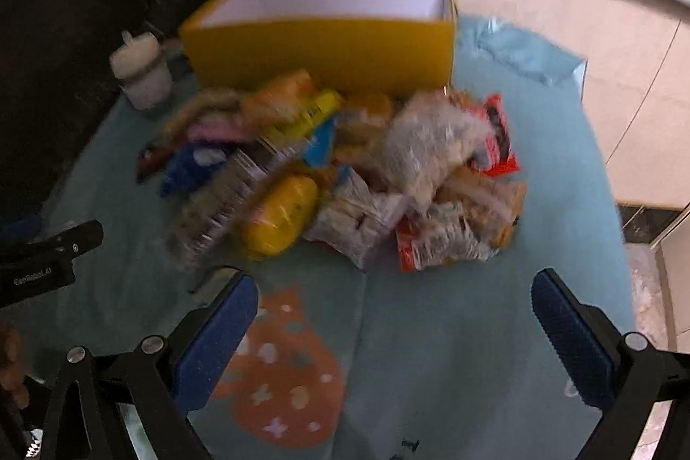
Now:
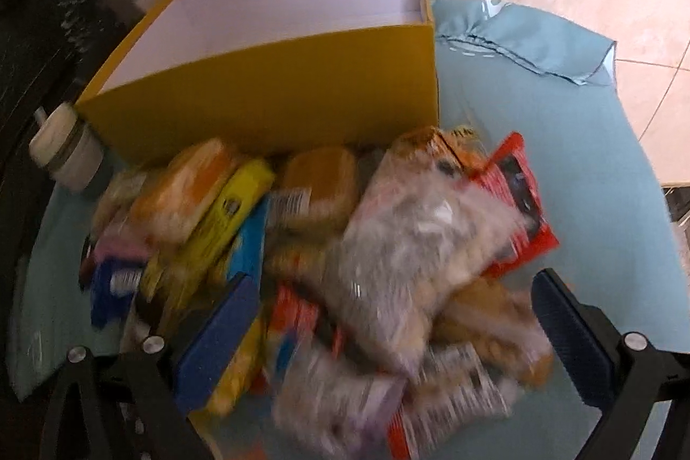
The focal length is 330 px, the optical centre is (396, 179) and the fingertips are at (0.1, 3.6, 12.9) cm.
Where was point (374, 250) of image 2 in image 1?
[409, 130]
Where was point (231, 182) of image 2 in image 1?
[316, 97]
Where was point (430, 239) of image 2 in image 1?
[442, 128]
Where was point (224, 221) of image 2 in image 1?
[308, 120]
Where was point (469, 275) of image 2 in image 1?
[461, 158]
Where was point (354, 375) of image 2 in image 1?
[380, 192]
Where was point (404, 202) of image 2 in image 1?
[428, 111]
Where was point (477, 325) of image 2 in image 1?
[463, 192]
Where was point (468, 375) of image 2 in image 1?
[457, 218]
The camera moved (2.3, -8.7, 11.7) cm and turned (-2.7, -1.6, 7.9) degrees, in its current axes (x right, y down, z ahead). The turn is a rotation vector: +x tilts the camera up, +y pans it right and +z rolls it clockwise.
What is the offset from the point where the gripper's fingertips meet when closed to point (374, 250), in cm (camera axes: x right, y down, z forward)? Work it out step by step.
In image 1: (409, 130)
Lens distortion: small
Corrected for the turn = (409, 130) rotated by (2.7, 1.6, -7.9) degrees = (410, 112)
Disparity in y = 112 - 250 = -138 px
Pixels from centre = 112 - 179 = -67 px
Depth = (focal length · move down - pixels from centre · move ahead) / disparity = (330 · (-8.7) - (-67) · 11.7) / (-138) = (-2871 - (-783.9)) / (-138) = -2087.1 / (-138) = 15.1 cm
Right of the camera = (x - centre x) · depth / focal length = (374 - 396) · 15.1 / 330 = -1.0 cm
Down from the camera = (y - centre y) · depth / focal length = (250 - 179) · 15.1 / 330 = 3.2 cm
From the fingertips = (right, down, depth) - fingertips = (-1.0, 3.2, 15.1) - (0.1, 3.6, 12.9) = (-1.1, -0.4, 2.2) cm
Between the fingers? no
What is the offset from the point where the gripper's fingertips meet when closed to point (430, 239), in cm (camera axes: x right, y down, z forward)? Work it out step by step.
In image 1: (442, 128)
Lens distortion: small
Corrected for the turn = (442, 128) rotated by (2.7, 1.6, -7.9) degrees = (443, 105)
Disparity in y = 105 - 239 = -134 px
Pixels from centre = 105 - 179 = -74 px
Depth = (focal length · move down - pixels from centre · move ahead) / disparity = (330 · (-8.7) - (-74) · 11.7) / (-134) = (-2871 - (-865.8)) / (-134) = -2005.2 / (-134) = 15.0 cm
Right of the camera = (x - centre x) · depth / focal length = (430 - 396) · 15.0 / 330 = 1.5 cm
Down from the camera = (y - centre y) · depth / focal length = (239 - 179) · 15.0 / 330 = 2.7 cm
From the fingertips = (right, down, depth) - fingertips = (1.5, 2.7, 15.0) - (0.1, 3.6, 12.9) = (1.4, -0.9, 2.1) cm
Between the fingers? no
